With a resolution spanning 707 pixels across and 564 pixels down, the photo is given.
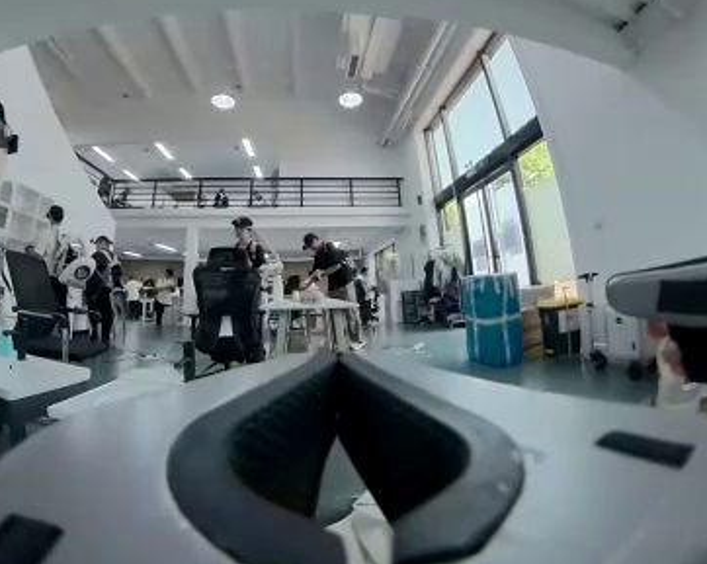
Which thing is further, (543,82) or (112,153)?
(112,153)

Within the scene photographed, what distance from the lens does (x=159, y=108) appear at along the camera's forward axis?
18.213 feet

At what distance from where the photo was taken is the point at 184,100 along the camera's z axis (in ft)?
18.528

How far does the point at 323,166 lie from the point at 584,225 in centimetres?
579.9

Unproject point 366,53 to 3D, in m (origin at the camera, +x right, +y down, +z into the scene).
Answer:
(0.317, -4.516, 4.734)

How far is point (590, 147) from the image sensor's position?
7.648ft

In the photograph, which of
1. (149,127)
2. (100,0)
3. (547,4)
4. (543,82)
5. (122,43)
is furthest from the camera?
(149,127)

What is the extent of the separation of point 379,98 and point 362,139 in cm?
117.3

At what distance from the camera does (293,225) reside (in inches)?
272.45

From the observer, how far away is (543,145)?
334.8 centimetres

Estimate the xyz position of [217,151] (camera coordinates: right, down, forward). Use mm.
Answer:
(-3304, -3048, 6174)

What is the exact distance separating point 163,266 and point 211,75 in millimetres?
5220

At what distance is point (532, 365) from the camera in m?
2.719

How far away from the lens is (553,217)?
3.467m

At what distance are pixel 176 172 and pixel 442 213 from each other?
6.545m

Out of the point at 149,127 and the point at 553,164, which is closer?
the point at 553,164

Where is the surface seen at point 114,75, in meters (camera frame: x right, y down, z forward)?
(-5.563, -4.424, 4.404)

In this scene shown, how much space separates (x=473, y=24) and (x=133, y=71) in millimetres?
7221

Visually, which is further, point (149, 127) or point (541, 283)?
point (149, 127)

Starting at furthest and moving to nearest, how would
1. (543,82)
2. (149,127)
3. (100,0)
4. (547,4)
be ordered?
1. (149,127)
2. (543,82)
3. (547,4)
4. (100,0)

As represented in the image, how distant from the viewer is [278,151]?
6.526m

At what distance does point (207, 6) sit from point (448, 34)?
15.065ft

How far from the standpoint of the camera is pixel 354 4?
1.190 m
